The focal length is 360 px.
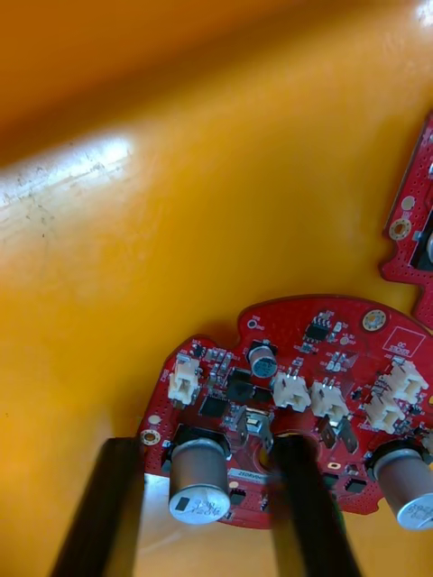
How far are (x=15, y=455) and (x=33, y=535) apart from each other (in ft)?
0.106

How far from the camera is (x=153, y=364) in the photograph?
102 mm

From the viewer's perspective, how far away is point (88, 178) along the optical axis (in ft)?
0.281

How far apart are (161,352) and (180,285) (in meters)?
0.021

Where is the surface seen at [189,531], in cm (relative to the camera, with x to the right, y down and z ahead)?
(-0.6, 8.8, 12.3)

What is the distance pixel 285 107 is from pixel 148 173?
1.47 inches

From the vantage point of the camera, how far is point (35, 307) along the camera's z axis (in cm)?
9.3

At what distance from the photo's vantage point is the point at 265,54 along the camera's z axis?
8.3 cm

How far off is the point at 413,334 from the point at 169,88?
8.8 centimetres

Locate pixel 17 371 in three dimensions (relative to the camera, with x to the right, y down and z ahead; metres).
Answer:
(-0.053, 0.026, 0.098)

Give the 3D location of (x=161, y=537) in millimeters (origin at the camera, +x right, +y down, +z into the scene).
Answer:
(-16, 90, 122)

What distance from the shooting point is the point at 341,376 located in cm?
9.8

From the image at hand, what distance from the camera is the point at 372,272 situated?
10.2cm

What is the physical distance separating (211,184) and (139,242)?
0.077ft

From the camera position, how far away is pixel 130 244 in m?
0.091

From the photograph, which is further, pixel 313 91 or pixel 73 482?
pixel 73 482

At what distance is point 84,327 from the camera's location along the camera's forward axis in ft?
0.316

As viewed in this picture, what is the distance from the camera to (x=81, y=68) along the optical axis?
0.260 ft

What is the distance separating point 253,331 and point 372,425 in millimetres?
45

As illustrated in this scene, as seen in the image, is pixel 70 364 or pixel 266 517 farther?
pixel 266 517
